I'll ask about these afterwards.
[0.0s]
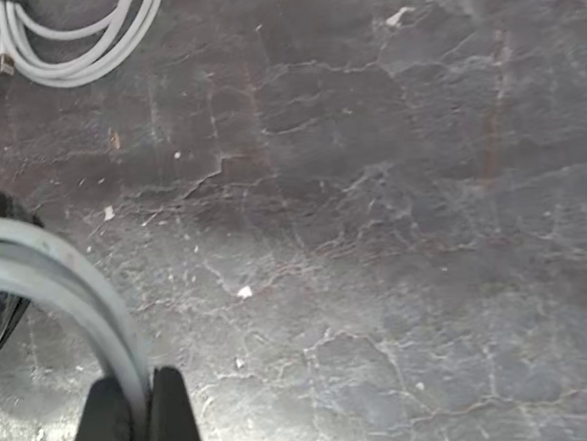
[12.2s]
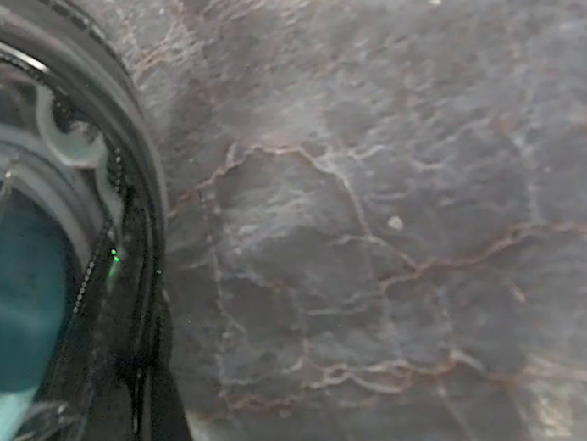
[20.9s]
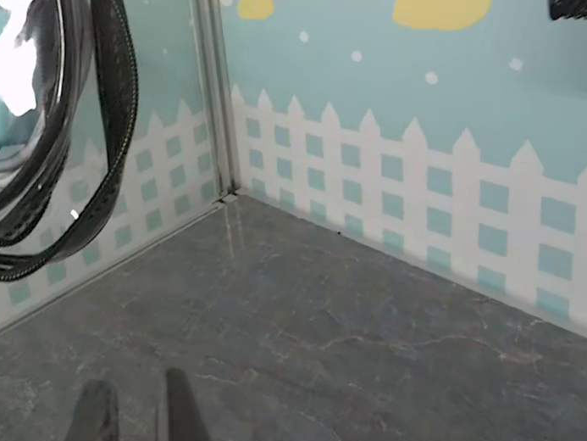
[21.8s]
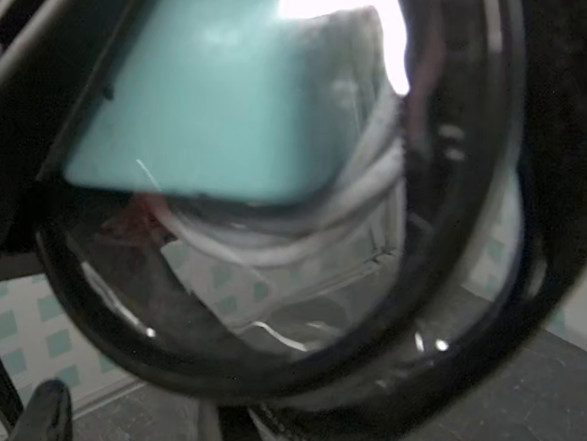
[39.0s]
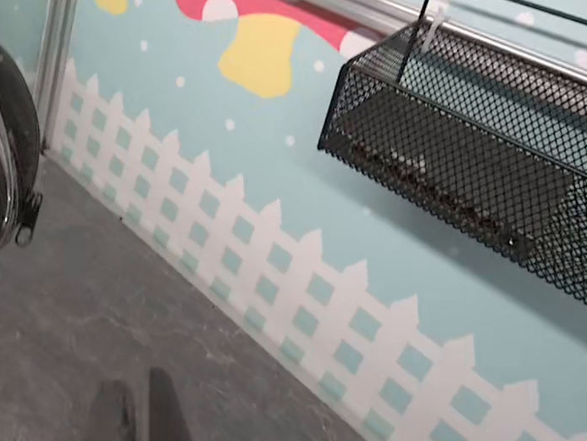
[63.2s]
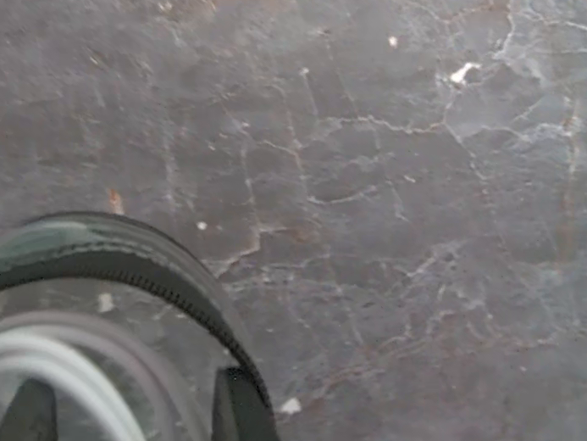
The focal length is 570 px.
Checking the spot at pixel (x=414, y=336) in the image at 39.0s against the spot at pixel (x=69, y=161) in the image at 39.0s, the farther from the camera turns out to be the spot at pixel (x=69, y=161) in the image at 39.0s.
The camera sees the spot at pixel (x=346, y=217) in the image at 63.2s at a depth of 166 millimetres.
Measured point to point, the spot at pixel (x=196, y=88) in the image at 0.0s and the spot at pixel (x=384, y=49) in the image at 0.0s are 61 millimetres apart.
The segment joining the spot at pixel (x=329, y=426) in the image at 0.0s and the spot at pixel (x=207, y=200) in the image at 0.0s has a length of 73 millimetres.
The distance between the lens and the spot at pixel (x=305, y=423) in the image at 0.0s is 199 millimetres.
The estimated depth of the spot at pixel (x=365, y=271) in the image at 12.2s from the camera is 103 millimetres.
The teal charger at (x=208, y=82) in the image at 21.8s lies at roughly 69 millimetres from the camera.
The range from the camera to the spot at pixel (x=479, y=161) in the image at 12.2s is 97 millimetres.
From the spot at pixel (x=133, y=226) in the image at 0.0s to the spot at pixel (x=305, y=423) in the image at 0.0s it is 78 millimetres.
